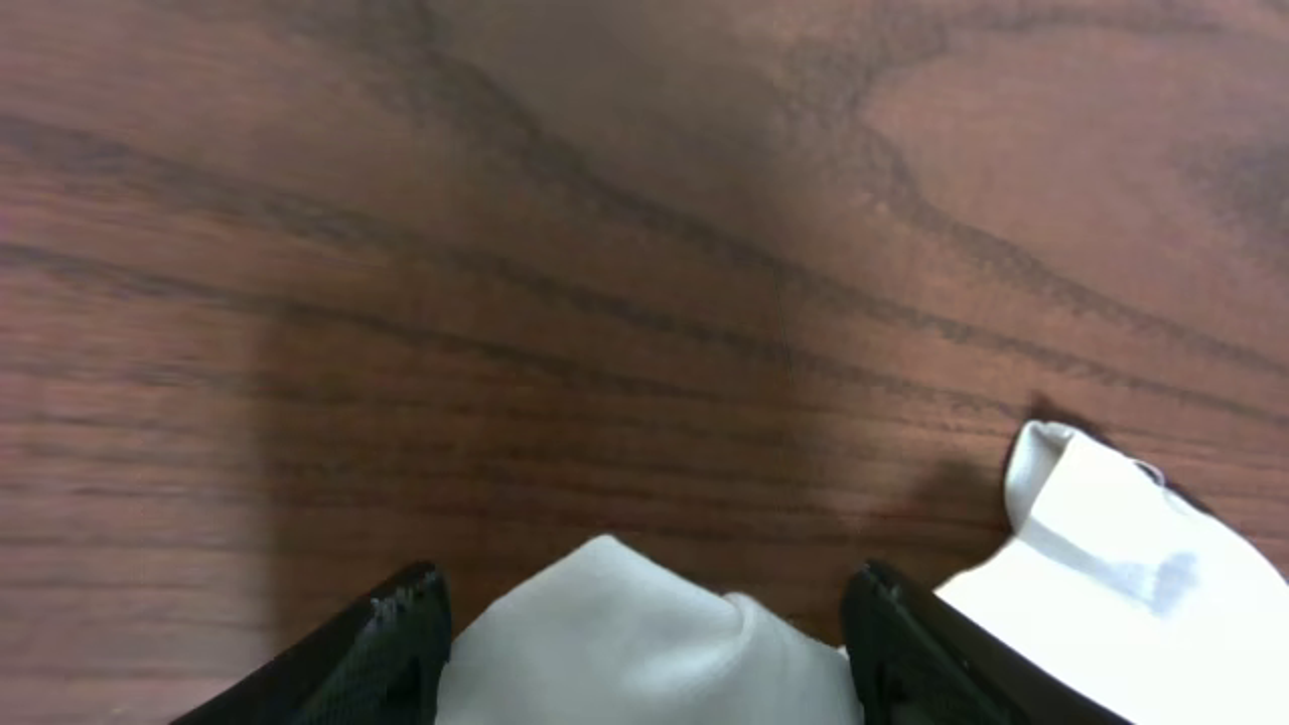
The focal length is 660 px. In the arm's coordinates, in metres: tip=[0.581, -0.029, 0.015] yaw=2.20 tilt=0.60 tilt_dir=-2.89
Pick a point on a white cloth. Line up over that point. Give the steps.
White cloth: at (1130, 595)
Spot straight below the gripper: (622, 573)
Error right in the image ≈ 0.110 m
Error up in the image ≈ -0.010 m
Image right, in the arm's axes = (cos(yaw), sin(yaw)) = (cos(2.20), sin(2.20)) = (-0.589, 0.808)
Image up, in the arm's axes = (-sin(yaw), cos(yaw)) = (-0.808, -0.589)
Move = error right · image right + error up · image up = 0.110 · (-0.589, 0.808) + (-0.010) · (-0.808, -0.589) = (-0.057, 0.095) m
Goal = tip + move = (0.581, -0.029) + (-0.057, 0.095) = (0.524, 0.066) m
Distance to move = √((-0.057)² + 0.095²) = 0.111 m
Lined up before the move (within 0.02 m)? 0.111 ≥ 0.02, so no
